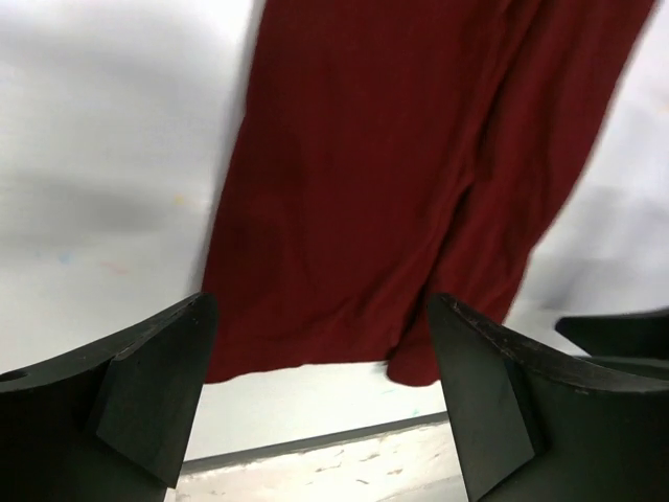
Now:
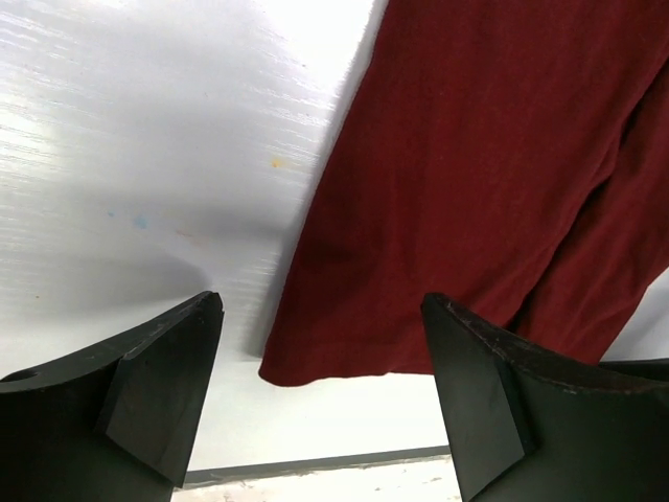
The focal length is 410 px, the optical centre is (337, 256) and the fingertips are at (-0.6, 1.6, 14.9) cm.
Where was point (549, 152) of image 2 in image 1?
[412, 171]
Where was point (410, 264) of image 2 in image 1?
[307, 271]
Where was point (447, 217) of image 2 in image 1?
[334, 230]
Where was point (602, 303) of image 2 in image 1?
[485, 287]
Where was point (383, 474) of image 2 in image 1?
[323, 456]
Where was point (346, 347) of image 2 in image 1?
[261, 346]
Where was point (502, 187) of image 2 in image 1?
[377, 202]
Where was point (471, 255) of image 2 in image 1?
[363, 259]
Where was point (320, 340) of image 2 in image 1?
[235, 342]
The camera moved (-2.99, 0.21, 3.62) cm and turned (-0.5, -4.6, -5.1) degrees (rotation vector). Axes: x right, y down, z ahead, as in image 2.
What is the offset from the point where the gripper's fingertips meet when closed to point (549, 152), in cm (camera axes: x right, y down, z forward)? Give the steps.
Match in image 1: (412, 171)
Lens distortion: small
Corrected for the turn = (412, 171) rotated by (0.5, 4.6, 5.1) degrees = (454, 174)
Parallax in x = 454 − 549 = -95 px
Pixels from centre = 454 − 337 = 117 px
Depth = (focal length × move right − pixels from centre × move ahead) ÷ parallax = (410 × (-2.99) − 117 × 3.62) ÷ (-95) = (-1225.9 − 423.54) ÷ (-95) = -1649.44 ÷ (-95) = 17.4 cm
Right of the camera = (x − centre x) × depth ÷ focal length = (549 − 337) × 17.4 ÷ 410 = 9.0 cm
Down from the camera = (y − centre y) × depth ÷ focal length = (152 − 256) × 17.4 ÷ 410 = -4.4 cm
From the fingertips = (right, down, depth) − fingertips = (9.0, -4.4, 17.4) − (-0.6, 1.6, 14.9) = (9.6, -6.0, 2.5) cm
If I closed now, would that point be between the fingertips? no
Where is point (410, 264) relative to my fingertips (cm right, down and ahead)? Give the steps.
Match in image 1: (307, 271)
Lens distortion: small
Corrected for the turn = (307, 271) rotated by (0.5, 4.6, 5.1) degrees = (339, 266)
Parallax in x = 339 − 410 = -71 px
Pixels from centre = 339 − 337 = 2 px
Depth = (focal length × move right − pixels from centre × move ahead) ÷ parallax = (410 × (-2.99) − 2 × 3.62) ÷ (-71) = (-1225.9 − 7.24) ÷ (-71) = -1233.14 ÷ (-71) = 17.4 cm
Right of the camera = (x − centre x) × depth ÷ focal length = (410 − 337) × 17.4 ÷ 410 = 3.1 cm
Down from the camera = (y − centre y) × depth ÷ focal length = (264 − 256) × 17.4 ÷ 410 = 0.3 cm
From the fingertips = (right, down, depth) − fingertips = (3.1, 0.3, 17.4) − (-0.6, 1.6, 14.9) = (3.7, -1.3, 2.5) cm
If I closed now, would that point be between the fingertips? no
